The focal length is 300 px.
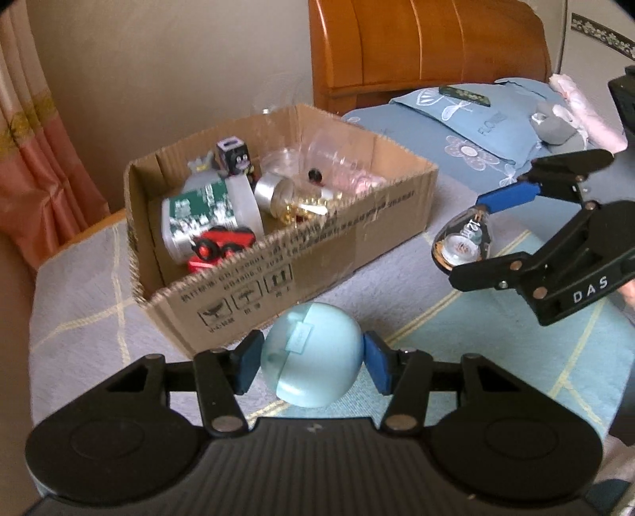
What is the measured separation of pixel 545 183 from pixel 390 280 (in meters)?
0.157

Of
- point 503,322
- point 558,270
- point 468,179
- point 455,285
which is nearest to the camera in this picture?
point 558,270

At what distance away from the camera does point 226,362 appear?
0.341 feet

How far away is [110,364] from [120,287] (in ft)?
0.285

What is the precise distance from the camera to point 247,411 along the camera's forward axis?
18.1 cm

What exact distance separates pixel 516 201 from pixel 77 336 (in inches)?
16.23

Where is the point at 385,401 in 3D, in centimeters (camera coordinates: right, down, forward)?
(4.9, 9.1, 18.1)

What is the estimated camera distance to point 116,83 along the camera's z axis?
1.781ft

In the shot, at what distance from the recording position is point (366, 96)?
30.14 inches

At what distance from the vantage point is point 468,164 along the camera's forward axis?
57.9 cm

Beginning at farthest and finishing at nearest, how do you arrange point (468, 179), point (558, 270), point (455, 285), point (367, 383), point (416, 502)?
point (468, 179)
point (367, 383)
point (455, 285)
point (558, 270)
point (416, 502)

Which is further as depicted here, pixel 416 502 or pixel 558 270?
pixel 558 270

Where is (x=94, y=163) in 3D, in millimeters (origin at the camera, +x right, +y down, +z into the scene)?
(-637, -299, 645)

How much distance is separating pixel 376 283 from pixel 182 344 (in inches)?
6.35

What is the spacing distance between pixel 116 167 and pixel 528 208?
105.4cm

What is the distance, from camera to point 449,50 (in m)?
0.779

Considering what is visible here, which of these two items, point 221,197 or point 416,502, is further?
point 221,197

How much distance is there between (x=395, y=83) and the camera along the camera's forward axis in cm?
77.3

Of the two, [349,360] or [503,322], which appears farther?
[503,322]

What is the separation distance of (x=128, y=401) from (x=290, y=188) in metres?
0.223

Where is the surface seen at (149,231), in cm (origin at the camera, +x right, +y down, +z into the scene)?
(-17.3, -3.7, 27.6)

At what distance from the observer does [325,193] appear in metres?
0.252

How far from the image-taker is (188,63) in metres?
0.622
